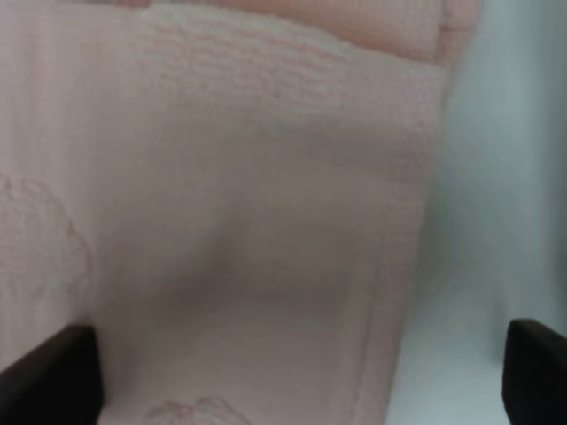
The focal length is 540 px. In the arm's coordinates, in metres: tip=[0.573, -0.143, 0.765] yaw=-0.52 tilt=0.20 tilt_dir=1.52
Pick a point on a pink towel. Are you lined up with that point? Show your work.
Pink towel: pixel (240, 196)
Spot straight below the gripper: (296, 348)
Gap right in the image ≈ -0.012 m
Gap up in the image ≈ 0.035 m
Image right, in the arm's axes = (cos(yaw), sin(yaw)) = (cos(-0.52), sin(-0.52)) = (0.868, -0.497)
Image up, in the arm's axes = (-sin(yaw), cos(yaw)) = (0.497, 0.868)
Move = gap right × image right + gap up × image up = -0.012 × (0.868, -0.497) + 0.035 × (0.497, 0.868) = (0.007, 0.036) m
Target = tip + move = (0.573, -0.143) + (0.007, 0.036) = (0.580, -0.107) m
Length of the move = √(0.007² + 0.036²) = 0.037 m
Lined up (within 0.02 m)? 0.037 ≥ 0.02, so no
